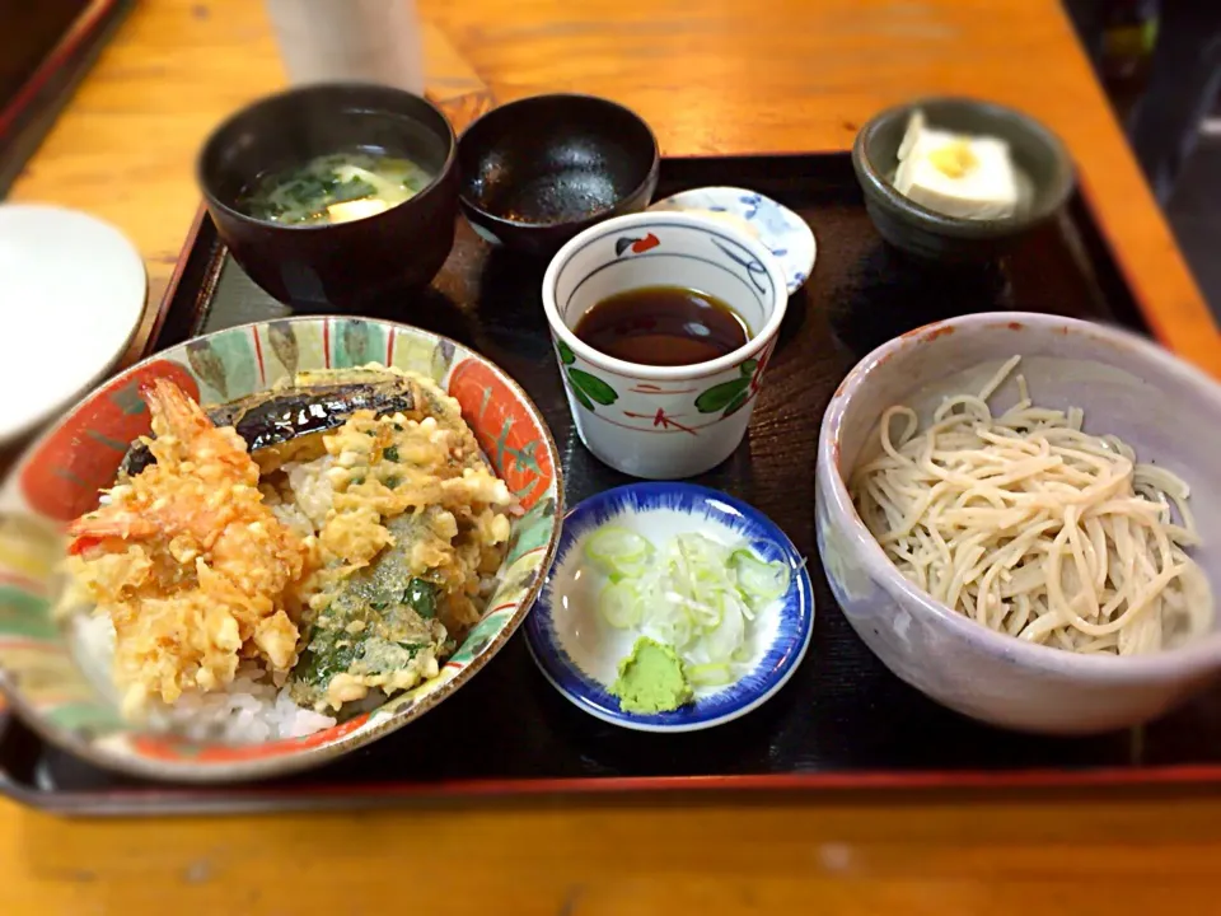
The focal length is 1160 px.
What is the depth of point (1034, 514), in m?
0.379
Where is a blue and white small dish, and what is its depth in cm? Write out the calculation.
Position in the image: (604, 646)
Edges: (525, 621), (813, 596)
Size in the image = sqrt((813 - 525)^2 + (621 - 596)^2) = 289 px
Real size ≈ 9.8 cm
Distance = focal length * real size / size in the image = 1160 * 9.8 / 289 = 39.3 cm
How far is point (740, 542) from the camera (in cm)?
41.1
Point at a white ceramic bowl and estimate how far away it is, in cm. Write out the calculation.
Position in the image: (653, 393)
Edges: (658, 477), (668, 213)
Size in the image = sqrt((668 - 658)^2 + (477 - 213)^2) = 264 px
Real size ≈ 9.8 cm
Distance = focal length * real size / size in the image = 1160 * 9.8 / 264 = 43.1 cm
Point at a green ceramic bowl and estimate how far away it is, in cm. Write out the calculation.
Position in the image: (954, 230)
Edges: (860, 182), (1071, 174)
Size in the image = sqrt((1071 - 860)^2 + (182 - 174)^2) = 211 px
Real size ≈ 8.8 cm
Distance = focal length * real size / size in the image = 1160 * 8.8 / 211 = 48.4 cm
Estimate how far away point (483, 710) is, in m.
0.379
